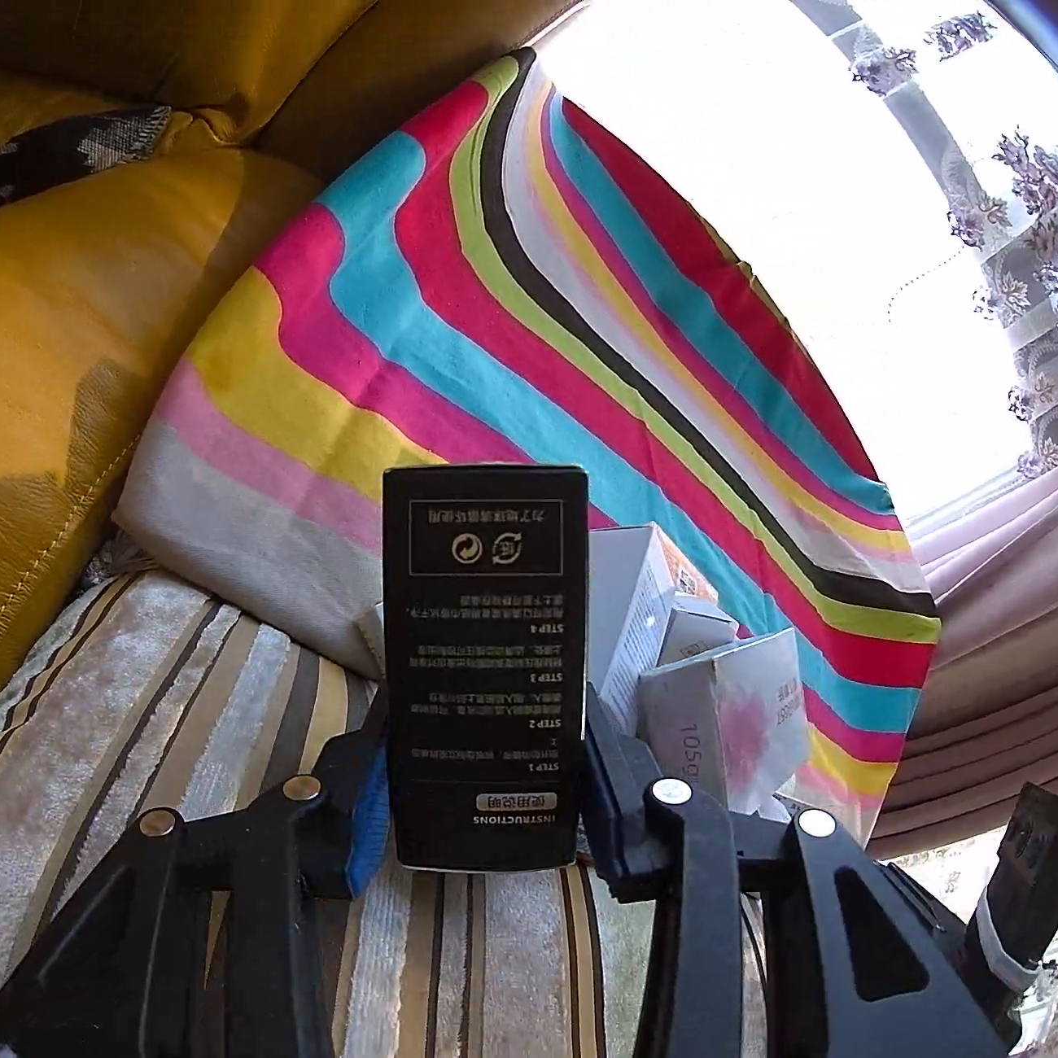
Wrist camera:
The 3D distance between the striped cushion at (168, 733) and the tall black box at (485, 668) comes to 7.8 centimeters.
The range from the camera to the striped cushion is 9.7 centimeters.
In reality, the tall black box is 3.7 centimeters wide.
